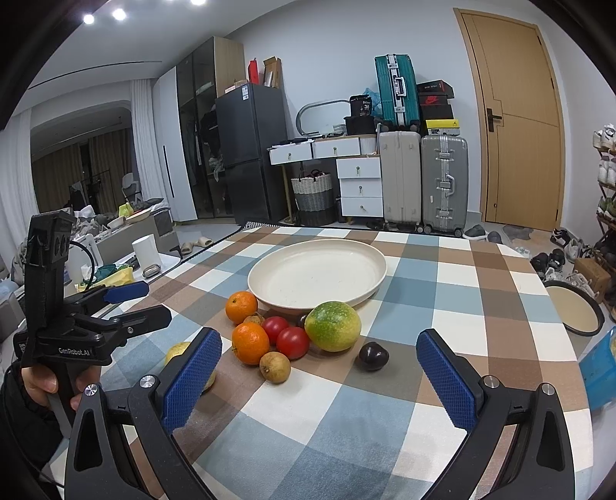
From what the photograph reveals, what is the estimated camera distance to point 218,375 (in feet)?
0.668

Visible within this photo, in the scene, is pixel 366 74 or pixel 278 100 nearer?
pixel 366 74

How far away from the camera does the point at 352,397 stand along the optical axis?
17.3 cm

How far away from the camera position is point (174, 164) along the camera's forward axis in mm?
2573

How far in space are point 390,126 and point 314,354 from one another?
1748mm

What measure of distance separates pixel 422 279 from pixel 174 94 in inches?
137.85

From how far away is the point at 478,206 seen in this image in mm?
1760

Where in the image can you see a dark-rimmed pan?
[574, 308]

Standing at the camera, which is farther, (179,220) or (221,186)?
(179,220)

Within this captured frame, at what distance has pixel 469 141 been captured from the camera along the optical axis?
60.27 inches

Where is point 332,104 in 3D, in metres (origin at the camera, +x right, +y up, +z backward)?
(0.129, 1.523, -1.834)

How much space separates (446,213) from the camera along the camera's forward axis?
4.870ft

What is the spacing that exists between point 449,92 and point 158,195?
3.795 metres

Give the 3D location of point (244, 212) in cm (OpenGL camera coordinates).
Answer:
(-78.7, 57.3, -236.0)

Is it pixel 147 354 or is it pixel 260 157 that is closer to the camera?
pixel 147 354

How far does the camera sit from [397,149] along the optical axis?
1.464m

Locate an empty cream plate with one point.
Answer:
(316, 269)

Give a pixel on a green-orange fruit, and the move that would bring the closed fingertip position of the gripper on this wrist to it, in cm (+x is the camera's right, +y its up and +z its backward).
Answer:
(333, 326), offset (1.1, -1.5, -6.9)

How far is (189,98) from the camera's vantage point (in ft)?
6.532

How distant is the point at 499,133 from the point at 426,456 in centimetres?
230.8
